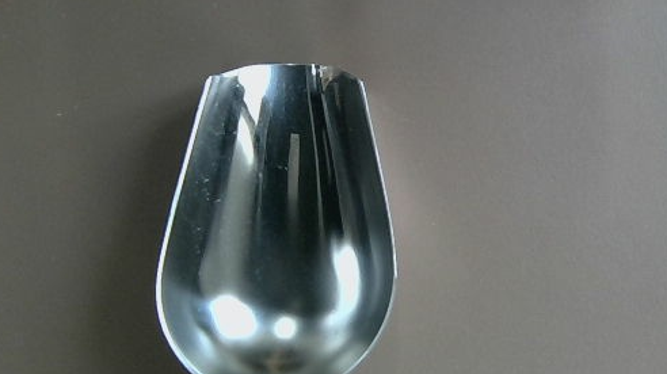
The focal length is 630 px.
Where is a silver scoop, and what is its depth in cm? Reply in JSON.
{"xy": [277, 266], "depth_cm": 27.5}
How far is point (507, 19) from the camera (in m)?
0.305
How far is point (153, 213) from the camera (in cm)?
29.7
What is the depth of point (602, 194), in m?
0.305
